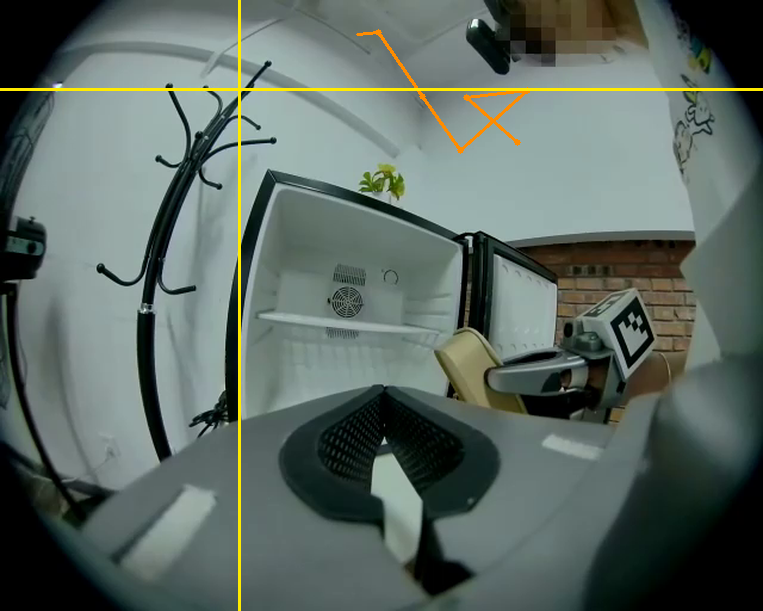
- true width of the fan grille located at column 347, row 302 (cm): 8
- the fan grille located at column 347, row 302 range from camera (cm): 46
